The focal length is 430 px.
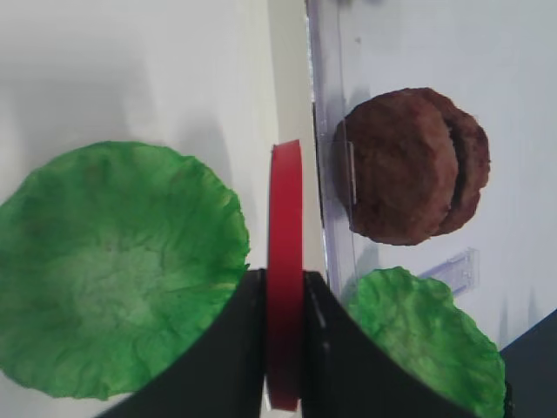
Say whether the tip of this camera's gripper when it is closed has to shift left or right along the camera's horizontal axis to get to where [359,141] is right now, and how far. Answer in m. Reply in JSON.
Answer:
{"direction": "right", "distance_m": 0.045}

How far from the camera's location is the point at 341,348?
0.08 meters

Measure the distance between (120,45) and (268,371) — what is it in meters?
0.16

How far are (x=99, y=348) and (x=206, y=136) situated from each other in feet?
0.37

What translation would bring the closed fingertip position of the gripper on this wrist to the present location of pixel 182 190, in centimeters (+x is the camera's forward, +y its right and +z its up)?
(7.7, -4.6, 2.8)

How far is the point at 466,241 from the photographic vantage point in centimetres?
38.4

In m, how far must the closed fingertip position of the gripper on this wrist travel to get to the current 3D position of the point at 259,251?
0.13

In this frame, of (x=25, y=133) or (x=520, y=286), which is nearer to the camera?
(x=25, y=133)

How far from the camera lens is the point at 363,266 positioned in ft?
1.02

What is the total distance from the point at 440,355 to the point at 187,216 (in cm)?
18.3

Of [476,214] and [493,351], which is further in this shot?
[476,214]

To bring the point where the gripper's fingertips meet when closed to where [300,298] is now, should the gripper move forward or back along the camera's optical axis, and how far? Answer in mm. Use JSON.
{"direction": "back", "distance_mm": 24}

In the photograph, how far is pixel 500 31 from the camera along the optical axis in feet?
1.24

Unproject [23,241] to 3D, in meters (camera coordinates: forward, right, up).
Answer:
(0.166, -0.099, -0.020)

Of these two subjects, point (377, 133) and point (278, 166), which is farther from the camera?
point (377, 133)

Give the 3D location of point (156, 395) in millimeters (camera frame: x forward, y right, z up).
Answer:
(63, -18, -30)

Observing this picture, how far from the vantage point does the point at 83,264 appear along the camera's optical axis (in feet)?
0.59

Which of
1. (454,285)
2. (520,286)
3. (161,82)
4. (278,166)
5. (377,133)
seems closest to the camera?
(278,166)

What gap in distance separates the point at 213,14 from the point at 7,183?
125mm

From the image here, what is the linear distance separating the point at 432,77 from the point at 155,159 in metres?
0.24

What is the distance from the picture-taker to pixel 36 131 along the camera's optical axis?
18.2 cm

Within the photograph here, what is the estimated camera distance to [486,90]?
37.5cm

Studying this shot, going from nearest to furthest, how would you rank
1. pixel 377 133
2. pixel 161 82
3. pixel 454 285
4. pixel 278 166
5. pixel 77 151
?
1. pixel 278 166
2. pixel 77 151
3. pixel 161 82
4. pixel 377 133
5. pixel 454 285

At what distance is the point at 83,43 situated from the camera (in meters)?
0.19

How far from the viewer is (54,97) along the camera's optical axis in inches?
7.29

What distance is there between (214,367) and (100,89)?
16.0 centimetres

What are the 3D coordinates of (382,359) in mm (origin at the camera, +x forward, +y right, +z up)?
(75, 18, -30)
